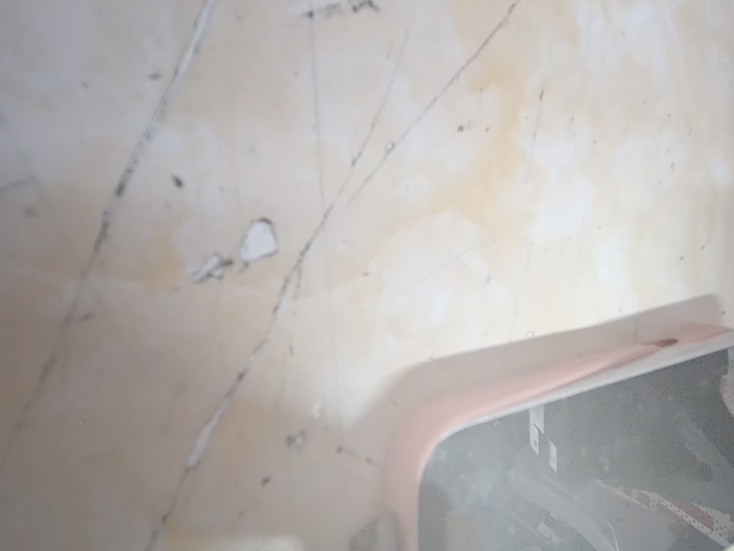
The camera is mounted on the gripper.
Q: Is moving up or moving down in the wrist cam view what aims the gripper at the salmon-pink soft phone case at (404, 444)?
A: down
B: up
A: B
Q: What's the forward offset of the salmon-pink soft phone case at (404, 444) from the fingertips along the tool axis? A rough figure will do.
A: 0.01 m
